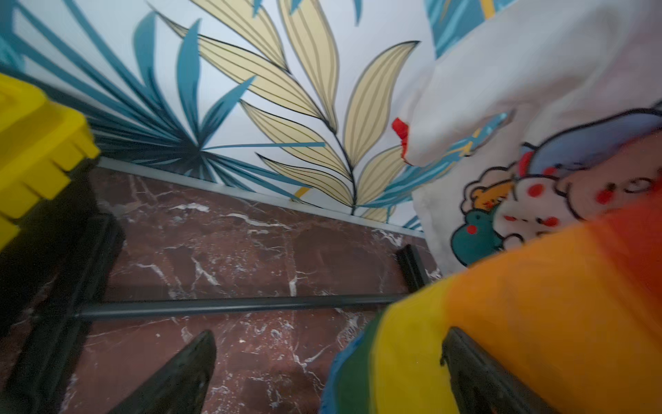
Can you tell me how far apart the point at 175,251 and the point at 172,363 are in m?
0.33

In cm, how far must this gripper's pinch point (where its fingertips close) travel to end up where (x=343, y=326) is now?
33.8

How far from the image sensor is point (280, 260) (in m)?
0.42

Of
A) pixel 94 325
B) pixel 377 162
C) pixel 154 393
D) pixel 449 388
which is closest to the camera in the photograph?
pixel 154 393

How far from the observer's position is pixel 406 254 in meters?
0.54

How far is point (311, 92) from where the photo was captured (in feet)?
1.18

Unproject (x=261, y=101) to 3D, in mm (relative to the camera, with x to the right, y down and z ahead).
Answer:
(-107, -154, 362)

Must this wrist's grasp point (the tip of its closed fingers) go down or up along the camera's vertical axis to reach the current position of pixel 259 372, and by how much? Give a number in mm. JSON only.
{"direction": "down", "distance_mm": 160}

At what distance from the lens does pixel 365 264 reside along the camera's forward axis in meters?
0.50

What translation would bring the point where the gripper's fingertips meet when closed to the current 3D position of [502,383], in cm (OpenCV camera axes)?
(4.9, -0.3, -2.9)

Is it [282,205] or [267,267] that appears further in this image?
[282,205]

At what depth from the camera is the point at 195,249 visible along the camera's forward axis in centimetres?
36.4

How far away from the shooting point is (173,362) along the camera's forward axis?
0.244 feet

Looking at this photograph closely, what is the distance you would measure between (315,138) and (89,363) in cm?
40.0

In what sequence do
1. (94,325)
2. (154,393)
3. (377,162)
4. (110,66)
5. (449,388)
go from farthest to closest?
1. (377,162)
2. (110,66)
3. (94,325)
4. (449,388)
5. (154,393)

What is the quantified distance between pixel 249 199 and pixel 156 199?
154 millimetres

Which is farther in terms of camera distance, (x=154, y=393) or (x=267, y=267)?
(x=267, y=267)

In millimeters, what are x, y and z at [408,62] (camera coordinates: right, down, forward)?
(117, -200, 345)

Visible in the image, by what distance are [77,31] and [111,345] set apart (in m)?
0.35

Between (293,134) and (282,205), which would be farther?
(282,205)

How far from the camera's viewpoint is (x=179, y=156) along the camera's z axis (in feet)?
1.37

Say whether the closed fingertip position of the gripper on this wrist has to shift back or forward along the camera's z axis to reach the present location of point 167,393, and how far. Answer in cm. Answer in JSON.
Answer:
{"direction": "back", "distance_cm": 2.8}

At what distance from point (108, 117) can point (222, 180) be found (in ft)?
0.61

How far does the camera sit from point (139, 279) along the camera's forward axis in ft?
1.02

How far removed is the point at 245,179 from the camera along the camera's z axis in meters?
0.47

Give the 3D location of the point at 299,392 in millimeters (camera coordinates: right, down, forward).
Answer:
(-42, 241, 320)

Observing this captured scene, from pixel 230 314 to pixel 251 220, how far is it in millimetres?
158
